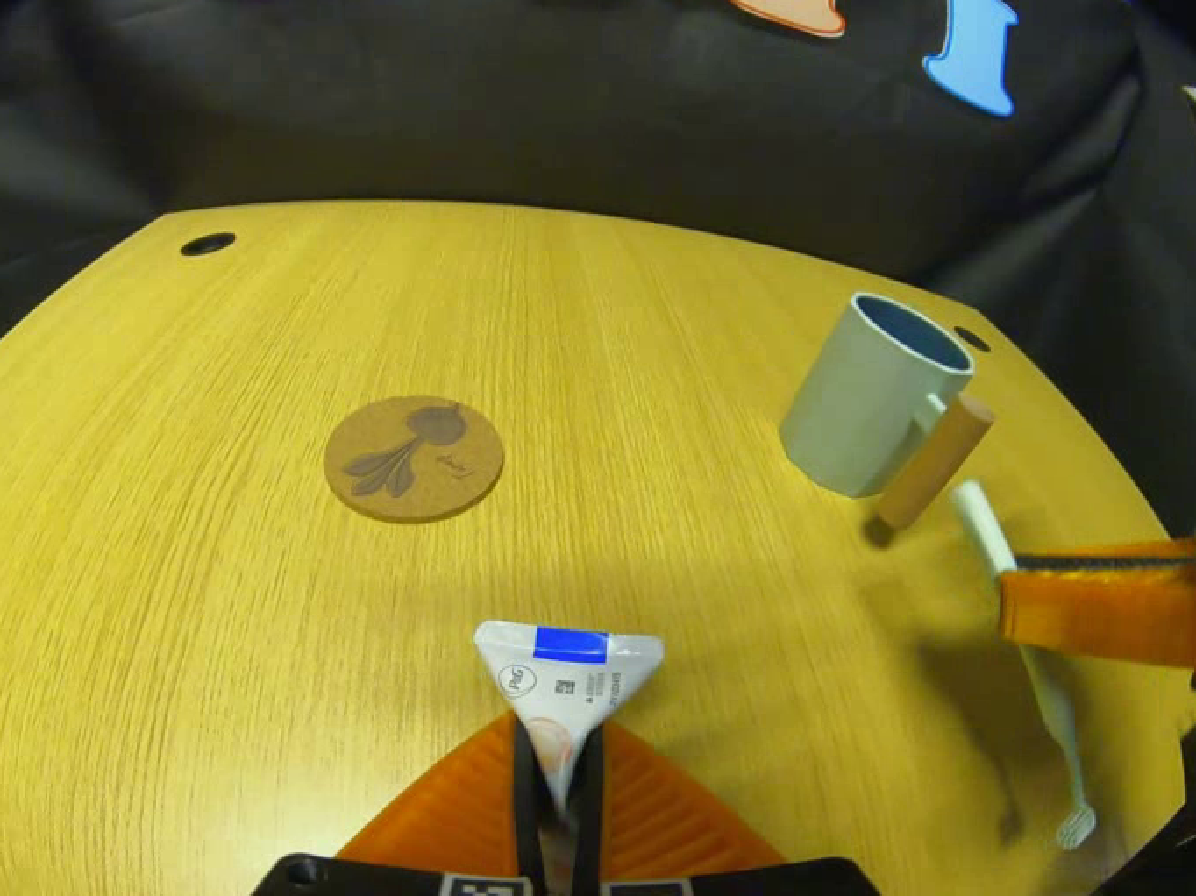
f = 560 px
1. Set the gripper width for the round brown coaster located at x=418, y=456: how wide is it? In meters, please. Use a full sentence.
The round brown coaster located at x=418, y=456 is roughly 0.074 meters across.
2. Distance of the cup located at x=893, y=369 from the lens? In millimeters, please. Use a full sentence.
The camera sees the cup located at x=893, y=369 at a depth of 200 millimeters.
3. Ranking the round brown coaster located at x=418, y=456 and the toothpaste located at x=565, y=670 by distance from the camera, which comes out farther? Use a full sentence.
Of the round brown coaster located at x=418, y=456 and the toothpaste located at x=565, y=670, the one farther from the camera is the round brown coaster.
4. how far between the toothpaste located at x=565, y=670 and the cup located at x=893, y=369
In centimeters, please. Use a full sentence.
distance from the toothpaste located at x=565, y=670 to the cup located at x=893, y=369 is roughly 18.7 centimeters
